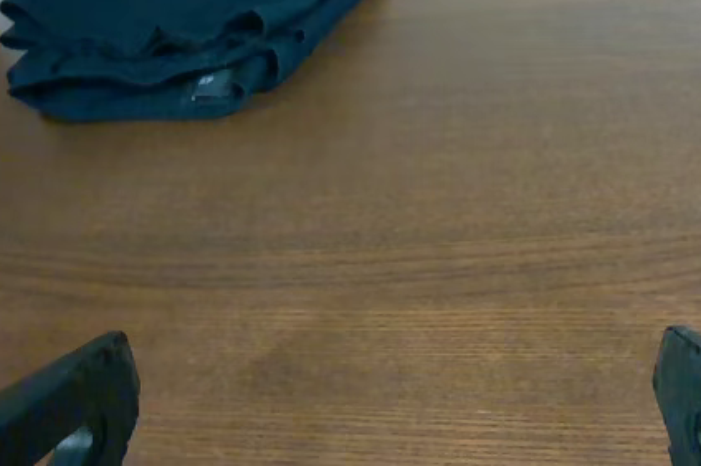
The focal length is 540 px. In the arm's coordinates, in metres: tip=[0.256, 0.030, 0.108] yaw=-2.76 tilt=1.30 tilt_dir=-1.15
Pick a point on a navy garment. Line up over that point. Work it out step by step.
Navy garment: at (169, 25)
Going straight down, the gripper lands: below the image
Offset right in the image ~ -0.198 m
Offset up in the image ~ 0.344 m
Image right, in the arm's axes = (cos(yaw), sin(yaw)) = (cos(-2.76), sin(-2.76)) = (-0.928, -0.372)
Image up, in the arm's axes = (-sin(yaw), cos(yaw)) = (0.372, -0.928)
Move = offset right * image right + offset up * image up = -0.198 * (-0.928, -0.372) + 0.344 * (0.372, -0.928) = (0.312, -0.246) m
New position = tip + move = (0.256, 0.030) + (0.312, -0.246) = (0.568, -0.216) m
Length of the move = sqrt(0.312**2 + (-0.246)**2) = 0.397 m
Lined up before the move (within 0.02 m)? 0.397 >= 0.02, so no
